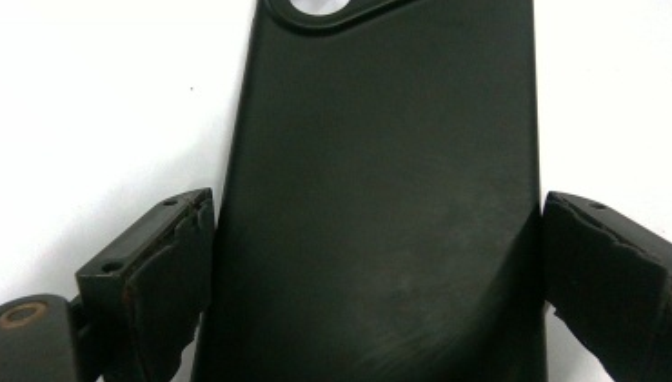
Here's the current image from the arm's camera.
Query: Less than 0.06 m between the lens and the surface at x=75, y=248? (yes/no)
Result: No.
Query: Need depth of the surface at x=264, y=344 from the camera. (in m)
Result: Looking through the camera, the surface at x=264, y=344 is about 0.080 m away.
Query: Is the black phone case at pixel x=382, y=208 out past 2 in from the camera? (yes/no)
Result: Yes.
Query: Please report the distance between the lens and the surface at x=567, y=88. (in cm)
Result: The surface at x=567, y=88 is at a depth of 11.2 cm.
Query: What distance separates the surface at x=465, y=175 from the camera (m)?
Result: Along the camera's viewing axis, the surface at x=465, y=175 is 0.089 m out.
